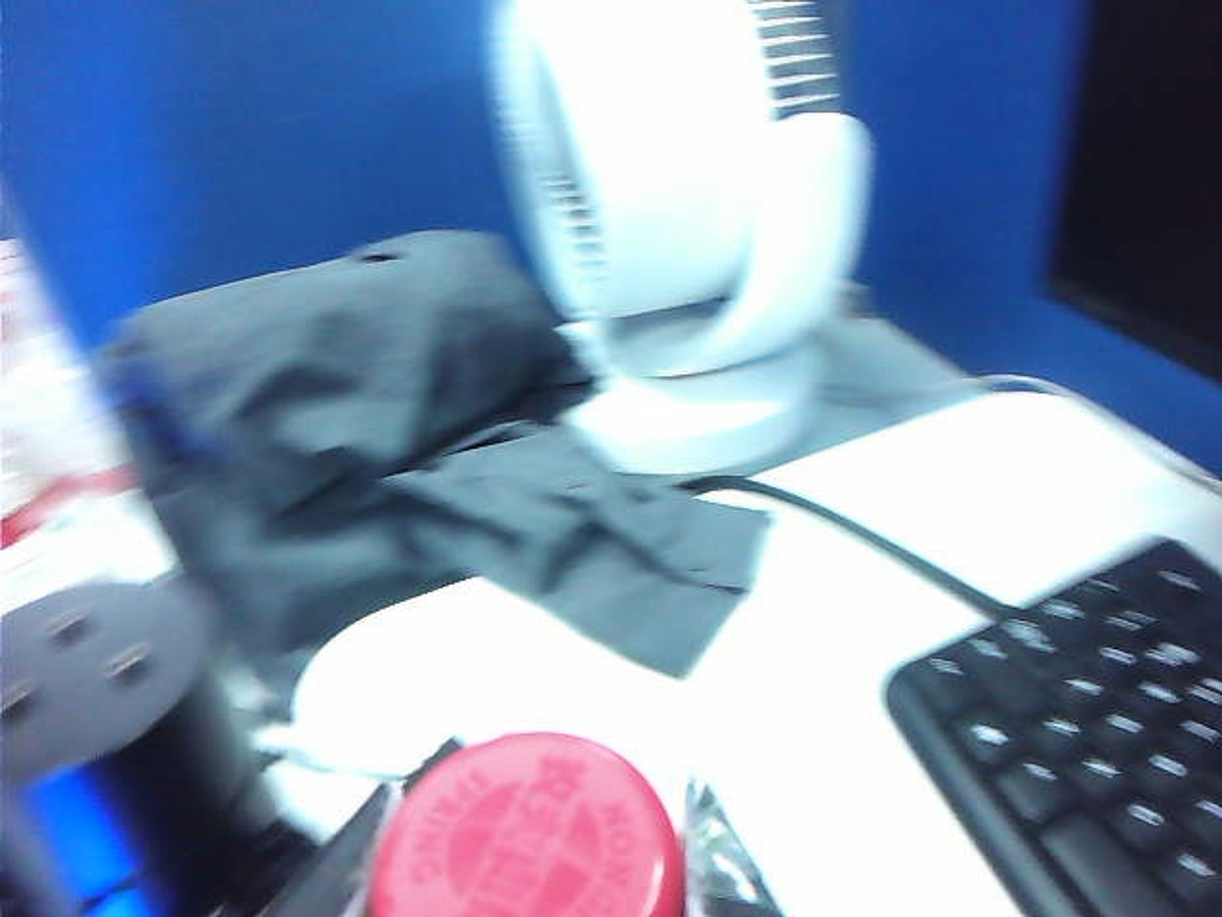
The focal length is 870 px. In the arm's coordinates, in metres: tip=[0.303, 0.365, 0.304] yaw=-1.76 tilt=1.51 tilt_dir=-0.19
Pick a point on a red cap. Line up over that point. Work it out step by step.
Red cap: at (529, 828)
Spot straight below the gripper: (540, 793)
Gap right in the image ≈ 0.000 m
Gap up in the image ≈ -0.007 m
Image right, in the arm's axes = (cos(yaw), sin(yaw)) = (cos(-1.76), sin(-1.76)) = (-0.188, -0.982)
Image up, in the arm's axes = (-sin(yaw), cos(yaw)) = (0.982, -0.188)
Move = gap right * image right + gap up * image up = 0.000 * (-0.188, -0.982) + (-0.007) * (0.982, -0.188) = (-0.007, 0.001) m
Goal = tip + move = (0.303, 0.365) + (-0.007, 0.001) = (0.296, 0.366) m
Length of the move = sqrt((-0.007)^2 + 0.001^2) = 0.007 m
Lined up to begin with (within 0.02 m)? 0.007 < 0.02, so yes
